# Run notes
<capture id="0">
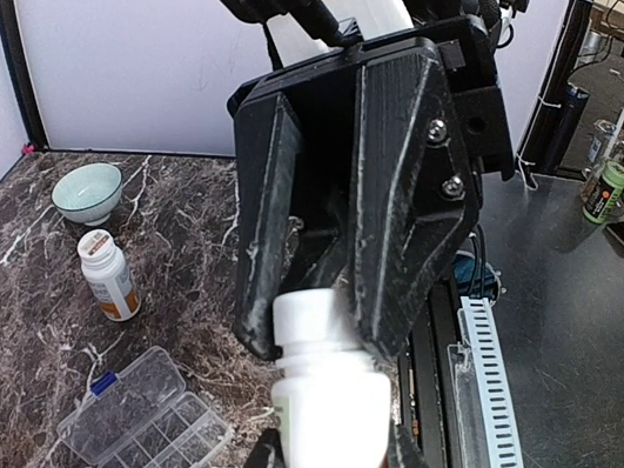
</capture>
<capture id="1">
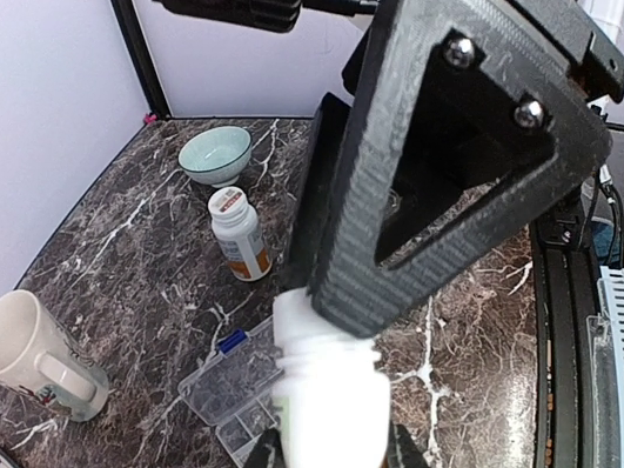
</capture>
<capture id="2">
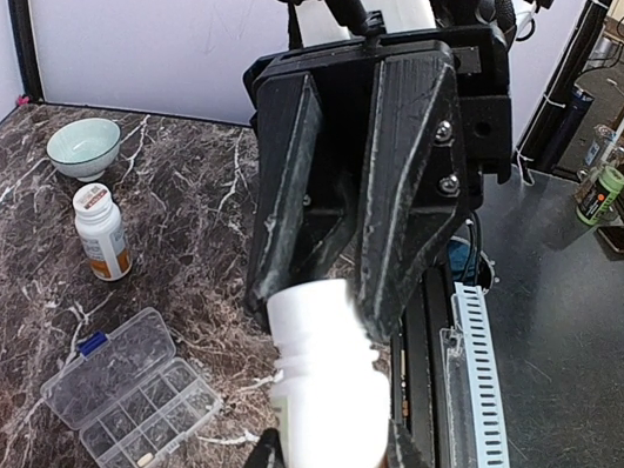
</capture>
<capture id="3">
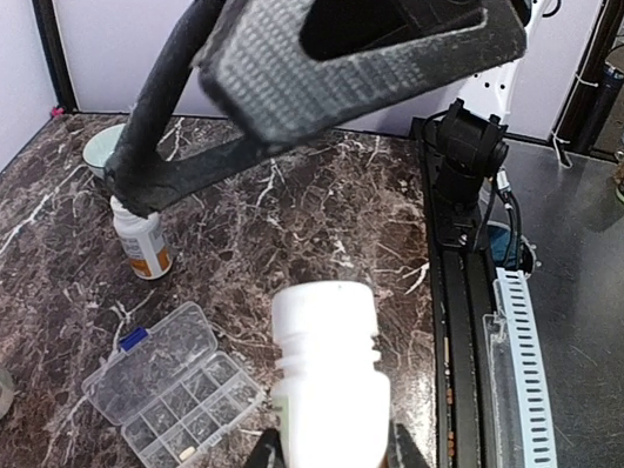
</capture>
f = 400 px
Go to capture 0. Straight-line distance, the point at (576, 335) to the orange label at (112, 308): 0.58 m.
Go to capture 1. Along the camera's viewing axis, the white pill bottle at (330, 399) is 0.08 m out.
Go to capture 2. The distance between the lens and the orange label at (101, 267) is 0.40 m.
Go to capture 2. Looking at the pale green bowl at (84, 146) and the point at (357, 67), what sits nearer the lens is the point at (357, 67).
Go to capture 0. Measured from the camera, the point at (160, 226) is 0.55 m away.
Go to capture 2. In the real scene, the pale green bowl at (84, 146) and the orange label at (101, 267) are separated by 0.23 m, point to point.
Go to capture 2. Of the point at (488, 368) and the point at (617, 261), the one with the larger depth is the point at (617, 261).
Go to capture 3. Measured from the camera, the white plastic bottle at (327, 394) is 0.08 m away.
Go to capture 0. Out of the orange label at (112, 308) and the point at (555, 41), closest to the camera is the orange label at (112, 308).
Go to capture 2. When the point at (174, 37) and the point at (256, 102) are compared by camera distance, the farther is the point at (174, 37).
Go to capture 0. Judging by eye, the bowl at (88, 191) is 0.55 m from the camera.
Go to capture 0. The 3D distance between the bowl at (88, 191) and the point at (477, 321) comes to 0.57 m.
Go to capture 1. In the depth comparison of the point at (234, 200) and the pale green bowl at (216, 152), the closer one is the point at (234, 200).
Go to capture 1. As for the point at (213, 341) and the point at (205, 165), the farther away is the point at (205, 165).
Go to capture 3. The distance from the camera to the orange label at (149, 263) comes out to 0.42 m.
